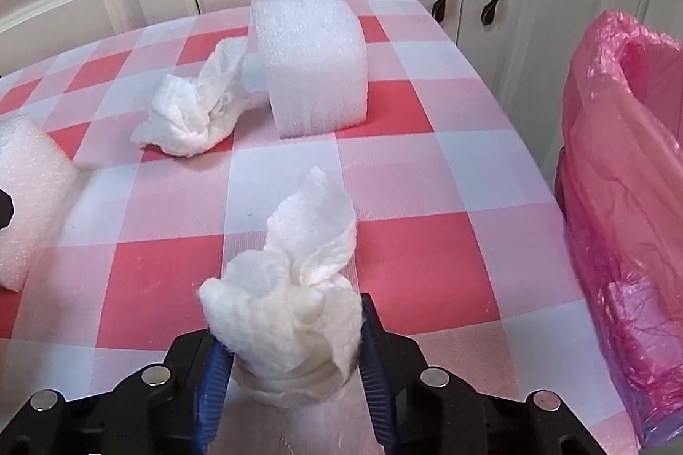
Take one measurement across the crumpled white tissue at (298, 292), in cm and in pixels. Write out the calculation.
Real size ≈ 4.1 cm
Endpoints: (253, 249), (358, 349)
Size in the image = √((358 − 253)² + (349 − 249)²) = 145 px
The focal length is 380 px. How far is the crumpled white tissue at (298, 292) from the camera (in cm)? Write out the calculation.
Depth = focal length × real size / size in the image = 380 × 4.1 / 145 = 10.7 cm
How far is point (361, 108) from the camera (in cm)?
19.7
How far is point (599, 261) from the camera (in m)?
0.123
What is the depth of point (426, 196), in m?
0.174
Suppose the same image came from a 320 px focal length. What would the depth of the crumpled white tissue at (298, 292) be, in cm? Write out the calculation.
Depth = focal length × real size / size in the image = 320 × 4.1 / 145 = 9.0 cm
